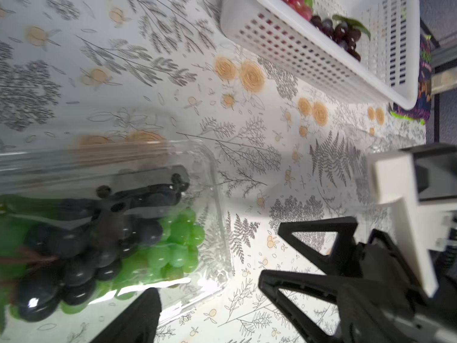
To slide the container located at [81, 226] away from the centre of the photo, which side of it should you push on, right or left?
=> Right.
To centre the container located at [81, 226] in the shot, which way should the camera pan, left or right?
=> Left.
